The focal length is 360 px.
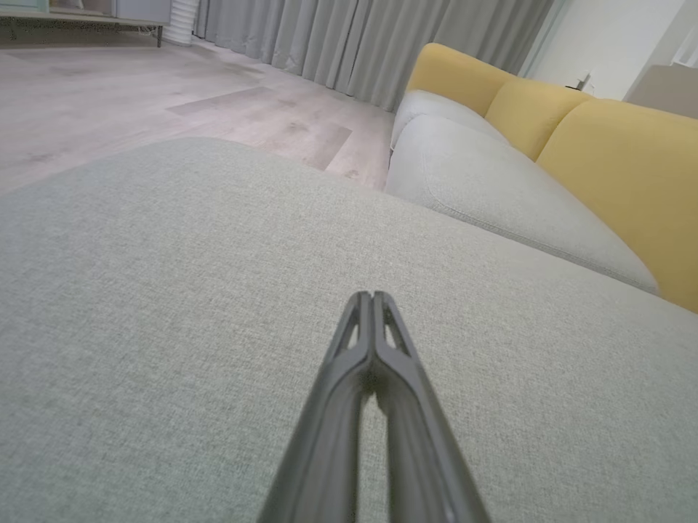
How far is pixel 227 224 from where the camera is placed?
28.6 centimetres

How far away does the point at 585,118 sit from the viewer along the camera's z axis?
4.224ft

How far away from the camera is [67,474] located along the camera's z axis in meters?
0.134

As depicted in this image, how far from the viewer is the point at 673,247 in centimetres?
72.1

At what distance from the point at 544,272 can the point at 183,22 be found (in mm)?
3295

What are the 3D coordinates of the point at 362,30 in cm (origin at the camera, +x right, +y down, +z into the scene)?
(12.3, -208.1, 323.4)

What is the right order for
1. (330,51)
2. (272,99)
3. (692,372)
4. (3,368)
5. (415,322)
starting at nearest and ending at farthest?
(3,368) < (415,322) < (692,372) < (272,99) < (330,51)

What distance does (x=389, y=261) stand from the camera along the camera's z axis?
0.993 ft

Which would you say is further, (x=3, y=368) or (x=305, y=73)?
(x=305, y=73)

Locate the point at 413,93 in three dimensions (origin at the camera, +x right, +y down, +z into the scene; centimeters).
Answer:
(44.3, -115.6, 245.2)

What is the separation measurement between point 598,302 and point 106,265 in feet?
1.434

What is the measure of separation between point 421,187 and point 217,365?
621 millimetres

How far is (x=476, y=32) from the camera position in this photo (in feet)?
10.242

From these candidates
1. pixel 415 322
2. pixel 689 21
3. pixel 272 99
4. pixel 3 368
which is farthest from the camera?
pixel 272 99

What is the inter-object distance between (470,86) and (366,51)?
1257 millimetres

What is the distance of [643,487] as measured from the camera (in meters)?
0.188

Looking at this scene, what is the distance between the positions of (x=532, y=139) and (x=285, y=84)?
2028 mm

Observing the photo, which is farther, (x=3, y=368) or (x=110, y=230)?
(x=110, y=230)

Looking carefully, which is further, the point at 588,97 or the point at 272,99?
the point at 272,99

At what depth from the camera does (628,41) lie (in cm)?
167.7

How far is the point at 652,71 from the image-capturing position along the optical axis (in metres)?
1.449

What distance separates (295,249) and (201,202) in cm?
9.4

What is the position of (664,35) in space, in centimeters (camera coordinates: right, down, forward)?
(135.8, -98.5, 142.0)
